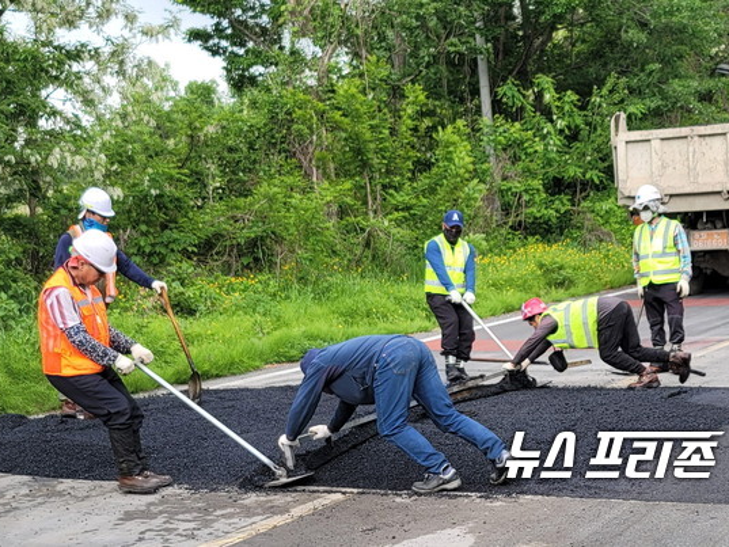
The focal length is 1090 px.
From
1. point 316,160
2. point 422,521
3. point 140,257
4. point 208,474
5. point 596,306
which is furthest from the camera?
point 316,160

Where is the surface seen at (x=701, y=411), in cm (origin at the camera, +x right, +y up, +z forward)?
(231, -95, 747)

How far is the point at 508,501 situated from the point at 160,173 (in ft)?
41.1

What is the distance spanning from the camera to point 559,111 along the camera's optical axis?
26185mm

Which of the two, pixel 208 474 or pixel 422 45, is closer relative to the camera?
pixel 208 474

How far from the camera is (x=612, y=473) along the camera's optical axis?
6.12 m

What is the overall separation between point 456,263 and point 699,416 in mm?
3387

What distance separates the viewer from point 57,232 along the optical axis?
16.3m

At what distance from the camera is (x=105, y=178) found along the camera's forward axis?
1631cm

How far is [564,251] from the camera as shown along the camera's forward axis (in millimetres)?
21935

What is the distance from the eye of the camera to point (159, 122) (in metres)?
18.8

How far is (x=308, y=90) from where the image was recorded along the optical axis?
22485 millimetres

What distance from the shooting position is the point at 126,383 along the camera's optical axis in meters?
10.8

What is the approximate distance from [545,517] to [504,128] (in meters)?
20.3

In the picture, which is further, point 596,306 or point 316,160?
point 316,160

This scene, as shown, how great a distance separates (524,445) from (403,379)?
4.12ft

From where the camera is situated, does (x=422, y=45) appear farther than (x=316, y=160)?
Yes

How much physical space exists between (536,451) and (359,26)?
59.1ft

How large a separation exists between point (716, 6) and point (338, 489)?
78.3 ft

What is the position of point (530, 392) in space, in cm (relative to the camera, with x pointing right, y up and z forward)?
(137, -99, 899)

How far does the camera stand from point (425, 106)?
84.8ft

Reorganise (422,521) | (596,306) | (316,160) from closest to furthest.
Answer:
(422,521)
(596,306)
(316,160)

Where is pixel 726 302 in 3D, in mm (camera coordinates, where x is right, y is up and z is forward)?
(5219, -410, 15645)
